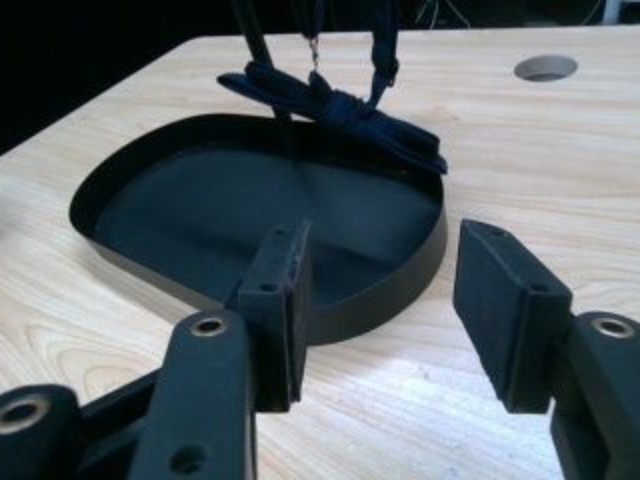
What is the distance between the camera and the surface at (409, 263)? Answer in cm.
Roughly 20.3 centimeters.
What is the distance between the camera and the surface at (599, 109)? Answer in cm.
Roughly 29.5 centimeters.
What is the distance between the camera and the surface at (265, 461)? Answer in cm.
Roughly 18.7 centimeters.
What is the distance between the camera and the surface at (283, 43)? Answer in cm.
Roughly 57.2 centimeters.
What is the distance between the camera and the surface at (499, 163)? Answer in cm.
Roughly 28.3 centimeters.
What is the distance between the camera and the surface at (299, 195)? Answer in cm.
Roughly 31.4 centimeters.
